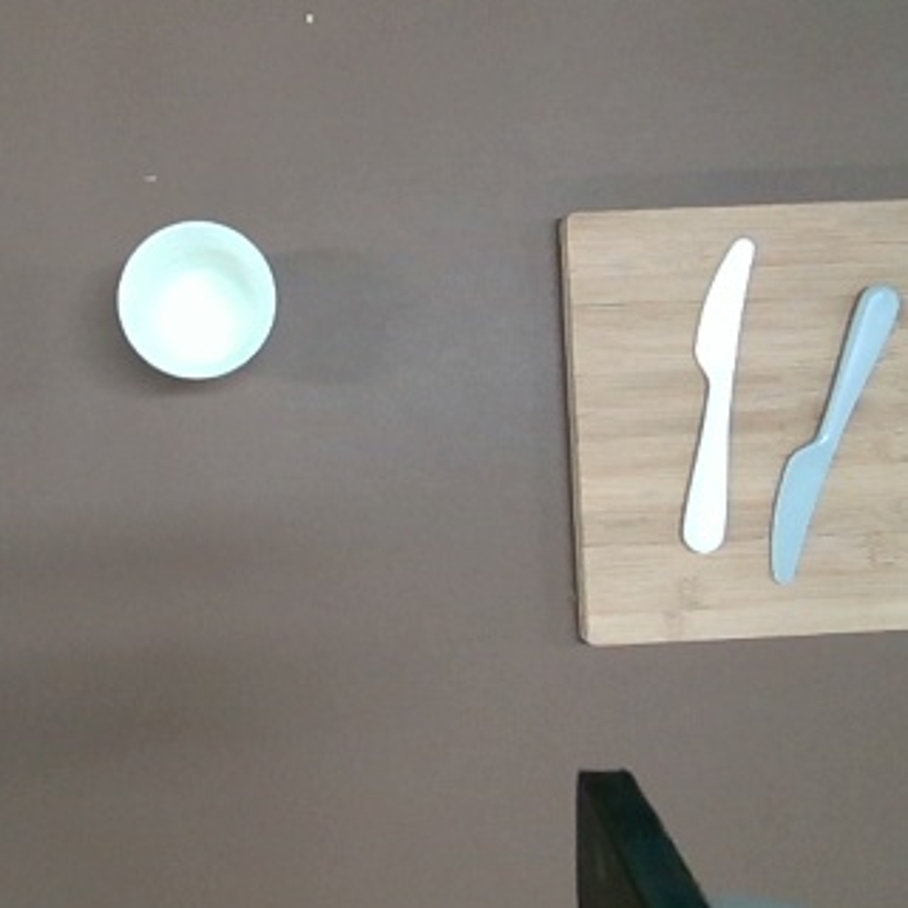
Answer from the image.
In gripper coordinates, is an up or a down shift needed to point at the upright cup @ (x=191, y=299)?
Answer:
up
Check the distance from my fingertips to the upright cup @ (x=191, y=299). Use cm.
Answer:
41 cm
